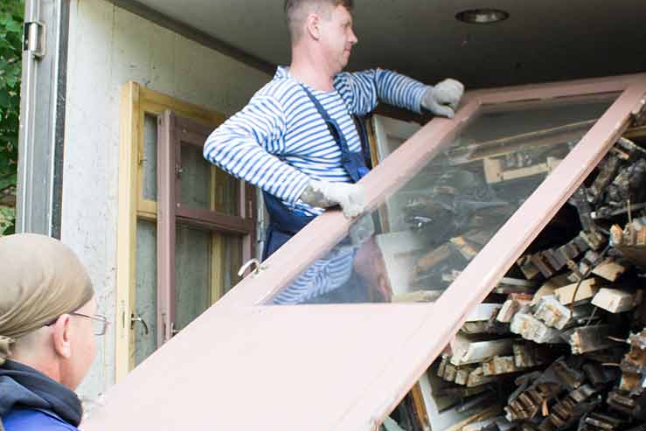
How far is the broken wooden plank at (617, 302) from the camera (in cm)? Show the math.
Opposite edges: (592, 296), (635, 305)
Physical span: about 15.6 cm
Span in the image = sqrt((635 - 592)^2 + (305 - 296)^2) = 44 px
Focal length: about 1100 px
Depth = focal length * physical span / span in the image = 1100 * 15.6 / 44 = 390.0 cm
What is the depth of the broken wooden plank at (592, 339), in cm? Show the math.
Opposite edges: (569, 348), (623, 339)
Physical span: about 19.3 cm
Span in the image = sqrt((623 - 569)^2 + (348 - 339)^2) = 55 px
Depth = focal length * physical span / span in the image = 1100 * 19.3 / 55 = 386.0 cm
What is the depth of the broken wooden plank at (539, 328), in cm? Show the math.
Opposite edges: (514, 314), (563, 342)
Physical span: about 20.1 cm
Span in the image = sqrt((563 - 514)^2 + (342 - 314)^2) = 56 px
Depth = focal length * physical span / span in the image = 1100 * 20.1 / 56 = 394.8 cm
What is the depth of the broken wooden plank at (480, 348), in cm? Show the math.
Opposite edges: (449, 347), (512, 352)
Physical span: about 23.5 cm
Span in the image = sqrt((512 - 449)^2 + (352 - 347)^2) = 63 px
Depth = focal length * physical span / span in the image = 1100 * 23.5 / 63 = 410.3 cm
